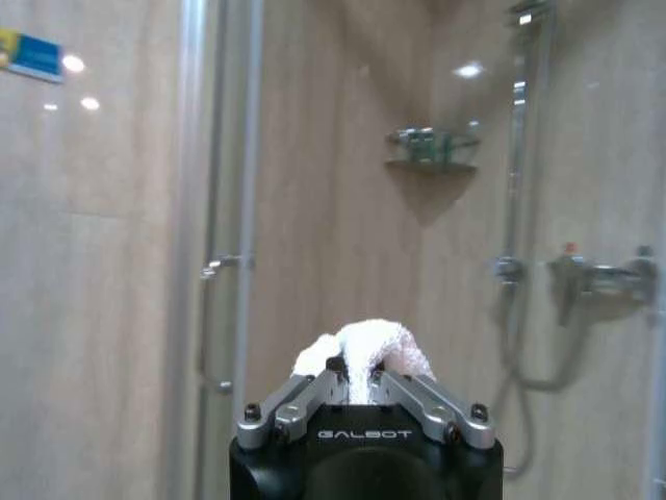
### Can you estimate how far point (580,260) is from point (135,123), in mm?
1088mm.

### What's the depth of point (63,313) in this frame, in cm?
74.4cm.

